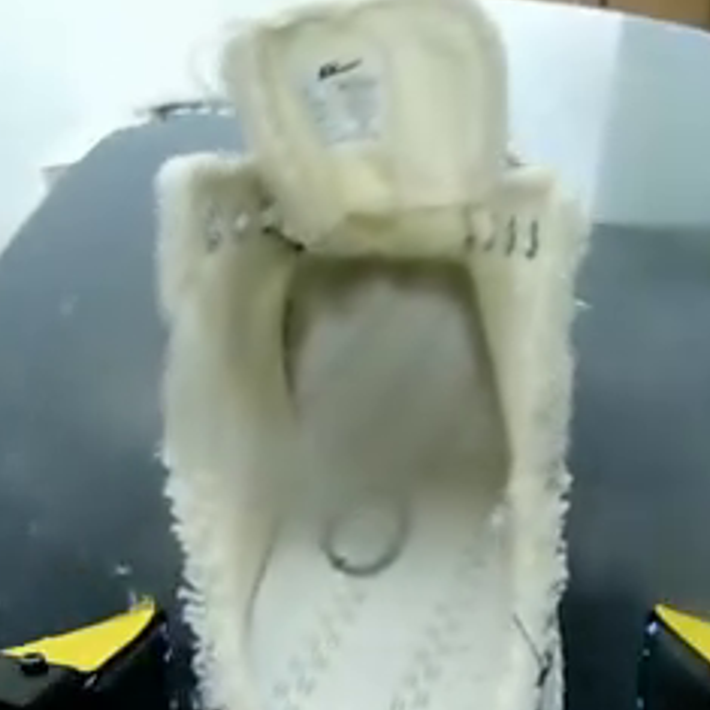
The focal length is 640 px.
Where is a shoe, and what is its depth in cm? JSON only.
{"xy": [382, 527], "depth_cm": 16.6}
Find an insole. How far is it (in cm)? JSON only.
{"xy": [400, 587], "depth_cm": 15.1}
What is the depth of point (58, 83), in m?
1.27
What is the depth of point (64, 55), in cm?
123.5
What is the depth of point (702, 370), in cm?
26.5
